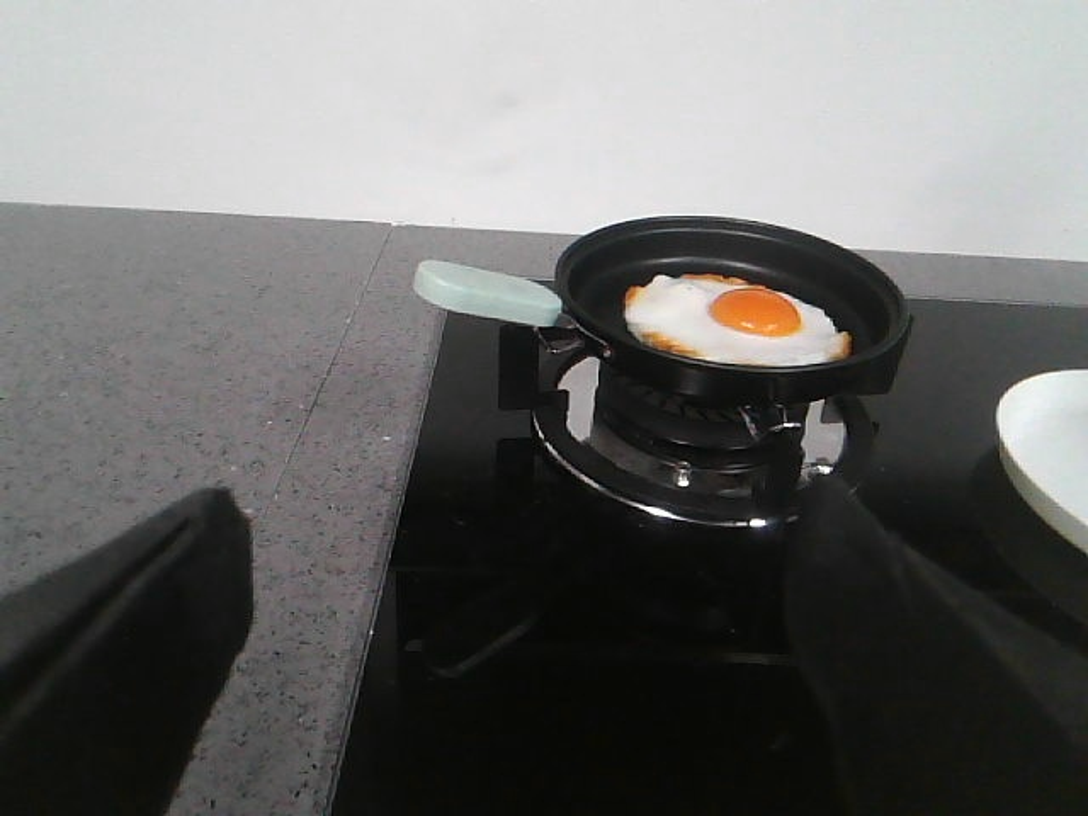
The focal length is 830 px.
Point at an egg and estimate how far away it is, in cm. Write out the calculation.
Position in the image: (716, 318)
Opposite edges: (624, 303), (850, 340)
Size in the image = sqrt((850 - 624)^2 + (340 - 303)^2) = 229 px
Actual size ≈ 10.9 cm
Distance from the camera = focal length * actual size / size in the image = 830 * 10.9 / 229 = 39.5 cm
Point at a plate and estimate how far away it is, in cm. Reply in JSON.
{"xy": [1044, 408], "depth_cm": 45.8}
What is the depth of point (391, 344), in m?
0.516
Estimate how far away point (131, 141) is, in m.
0.646
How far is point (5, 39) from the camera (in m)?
0.604
